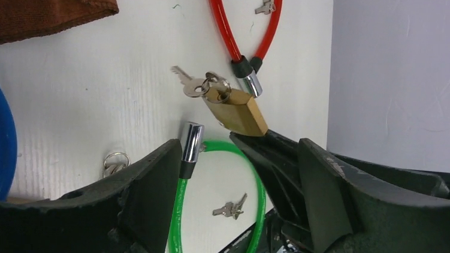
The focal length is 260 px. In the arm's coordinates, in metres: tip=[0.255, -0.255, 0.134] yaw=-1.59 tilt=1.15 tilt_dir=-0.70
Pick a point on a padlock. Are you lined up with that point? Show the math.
Padlock: pixel (239, 114)
Where the gripper would land if it went straight down: (120, 125)
Error right in the image ~ 0.003 m
Error up in the image ~ 0.017 m
Image right, in the arm's axes = (cos(yaw), sin(yaw)) = (cos(-1.59), sin(-1.59)) = (-0.019, -1.000)
Image up, in the arm's axes = (-sin(yaw), cos(yaw)) = (1.000, -0.019)
Move = error right * image right + error up * image up = 0.003 * (-0.019, -1.000) + 0.017 * (1.000, -0.019) = (0.017, -0.003) m
Goal = tip + move = (0.255, -0.255) + (0.017, -0.003) = (0.272, -0.258) m
Distance to move = sqrt(0.017**2 + (-0.003)**2) = 0.017 m
Lined up (within 0.02 m)? 0.017 < 0.02, so yes
